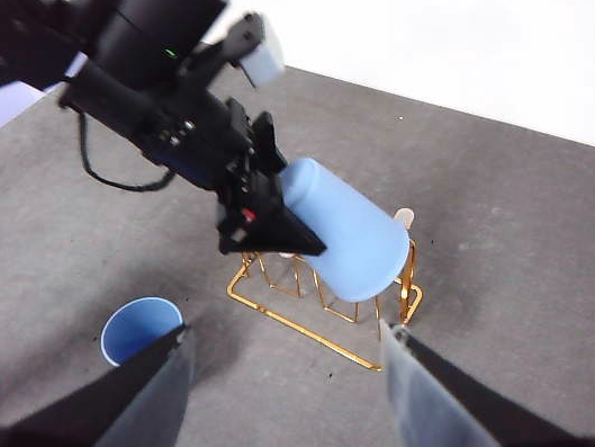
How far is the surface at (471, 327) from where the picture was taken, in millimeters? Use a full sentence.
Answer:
The estimated depth of the surface at (471, 327) from the camera is 606 millimeters.
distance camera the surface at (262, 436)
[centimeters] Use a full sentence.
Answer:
Relative to the camera, the surface at (262, 436) sits at a depth of 54.1 centimeters.
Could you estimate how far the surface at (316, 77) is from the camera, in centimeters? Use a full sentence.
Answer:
Looking through the camera, the surface at (316, 77) is about 96.7 centimeters away.
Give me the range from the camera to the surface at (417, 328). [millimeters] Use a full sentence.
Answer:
Looking through the camera, the surface at (417, 328) is about 611 millimeters away.
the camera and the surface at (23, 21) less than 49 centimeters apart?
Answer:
yep
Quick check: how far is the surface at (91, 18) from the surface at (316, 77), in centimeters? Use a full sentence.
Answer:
distance from the surface at (91, 18) to the surface at (316, 77) is roughly 72.9 centimeters
